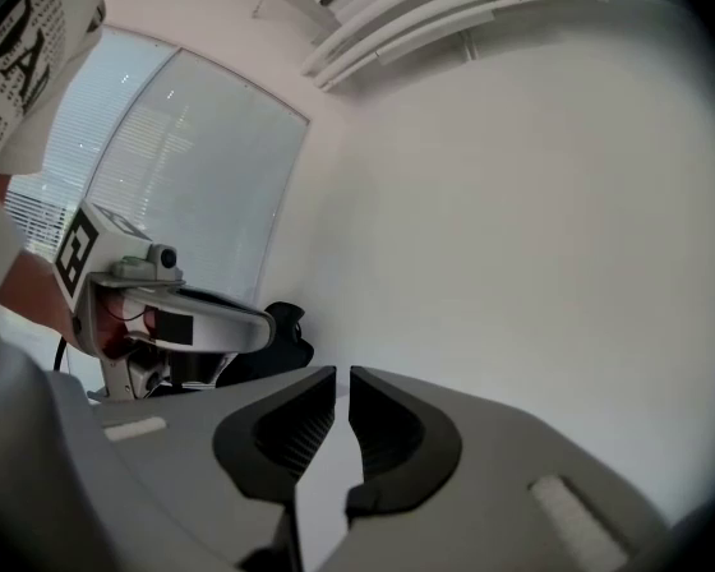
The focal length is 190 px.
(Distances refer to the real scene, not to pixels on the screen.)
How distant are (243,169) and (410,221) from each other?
1.03 m

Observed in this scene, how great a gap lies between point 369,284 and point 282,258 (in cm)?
64.4

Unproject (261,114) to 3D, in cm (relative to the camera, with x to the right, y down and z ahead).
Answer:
(-62.5, -114.5, 91.2)

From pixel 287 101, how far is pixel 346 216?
1.02 meters

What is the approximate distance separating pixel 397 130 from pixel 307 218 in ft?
2.75

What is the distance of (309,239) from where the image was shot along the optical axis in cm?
132.9

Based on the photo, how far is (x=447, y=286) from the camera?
68.9 centimetres

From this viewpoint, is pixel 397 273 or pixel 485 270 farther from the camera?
pixel 397 273

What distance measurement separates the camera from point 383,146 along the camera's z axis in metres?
1.02

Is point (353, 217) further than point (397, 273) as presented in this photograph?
Yes

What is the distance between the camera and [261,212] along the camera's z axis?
3.523 ft

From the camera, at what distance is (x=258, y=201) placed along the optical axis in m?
1.05

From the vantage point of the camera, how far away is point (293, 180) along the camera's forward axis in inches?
46.06

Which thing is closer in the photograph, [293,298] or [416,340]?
[416,340]

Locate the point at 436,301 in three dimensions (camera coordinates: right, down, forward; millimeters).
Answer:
(294, 62, 706)

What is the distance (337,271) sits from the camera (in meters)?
1.09

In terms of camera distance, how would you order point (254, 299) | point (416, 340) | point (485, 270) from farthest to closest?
point (254, 299) → point (416, 340) → point (485, 270)

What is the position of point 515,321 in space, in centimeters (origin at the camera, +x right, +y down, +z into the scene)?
(49.6, 11.6, 52.3)

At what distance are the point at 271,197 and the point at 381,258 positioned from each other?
0.82m

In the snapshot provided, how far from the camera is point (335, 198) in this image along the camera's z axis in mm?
1237

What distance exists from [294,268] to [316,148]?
0.94 meters

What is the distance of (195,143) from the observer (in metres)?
0.71

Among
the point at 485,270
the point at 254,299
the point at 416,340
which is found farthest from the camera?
the point at 254,299
